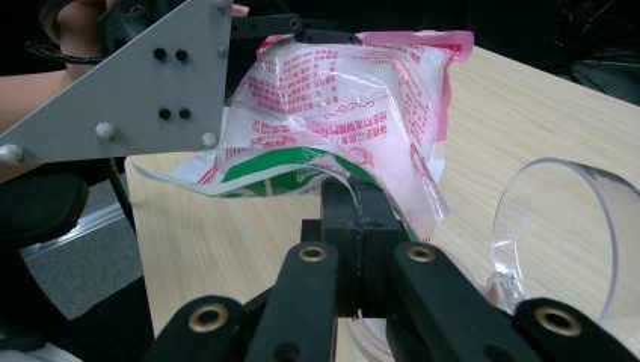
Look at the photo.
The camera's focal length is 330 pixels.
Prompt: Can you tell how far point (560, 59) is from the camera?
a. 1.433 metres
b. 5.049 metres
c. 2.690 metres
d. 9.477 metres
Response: a

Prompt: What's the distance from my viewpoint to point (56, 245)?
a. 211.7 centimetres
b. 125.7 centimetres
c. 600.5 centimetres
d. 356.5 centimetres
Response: b

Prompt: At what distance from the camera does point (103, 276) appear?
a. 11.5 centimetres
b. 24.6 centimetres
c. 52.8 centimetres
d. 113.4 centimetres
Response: d

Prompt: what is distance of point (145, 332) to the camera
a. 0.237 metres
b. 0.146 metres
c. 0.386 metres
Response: c

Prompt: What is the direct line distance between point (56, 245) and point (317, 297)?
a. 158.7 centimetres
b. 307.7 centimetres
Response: a

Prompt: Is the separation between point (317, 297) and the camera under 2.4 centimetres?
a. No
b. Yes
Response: a

